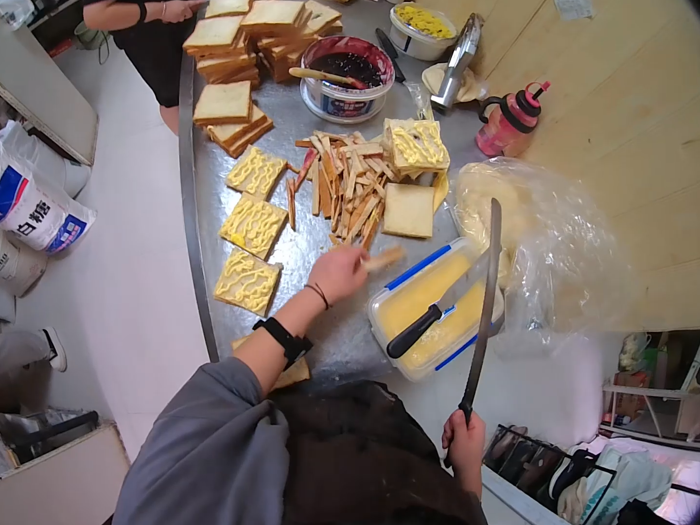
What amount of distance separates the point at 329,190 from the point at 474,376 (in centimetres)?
43.1

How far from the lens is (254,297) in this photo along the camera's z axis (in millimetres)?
532

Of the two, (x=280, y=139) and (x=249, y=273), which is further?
(x=280, y=139)

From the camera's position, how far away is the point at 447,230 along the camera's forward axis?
0.645 m

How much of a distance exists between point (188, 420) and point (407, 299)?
398 mm

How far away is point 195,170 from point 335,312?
0.422m

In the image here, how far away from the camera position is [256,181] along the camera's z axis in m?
0.567

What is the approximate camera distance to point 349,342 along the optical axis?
579 mm

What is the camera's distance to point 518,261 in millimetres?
482

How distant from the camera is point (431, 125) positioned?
0.553 meters

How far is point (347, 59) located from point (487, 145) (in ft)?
1.402

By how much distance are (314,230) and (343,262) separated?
159mm

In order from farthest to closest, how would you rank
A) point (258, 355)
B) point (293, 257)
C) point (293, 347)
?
point (293, 257) > point (293, 347) > point (258, 355)

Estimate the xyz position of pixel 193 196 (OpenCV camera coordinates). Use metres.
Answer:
(-0.325, -0.139, 0.555)

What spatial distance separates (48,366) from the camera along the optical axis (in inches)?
35.60

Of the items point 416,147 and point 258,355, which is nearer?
point 258,355

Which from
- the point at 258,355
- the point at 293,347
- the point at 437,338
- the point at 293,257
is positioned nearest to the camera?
the point at 258,355

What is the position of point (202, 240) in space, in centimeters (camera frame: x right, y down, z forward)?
(-28.9, -4.4, 54.0)

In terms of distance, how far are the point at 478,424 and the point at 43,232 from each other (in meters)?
1.720

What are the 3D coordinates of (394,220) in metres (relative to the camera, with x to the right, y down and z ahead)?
(0.092, -0.085, 0.605)

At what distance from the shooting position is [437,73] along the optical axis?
715 millimetres

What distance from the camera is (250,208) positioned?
557 mm
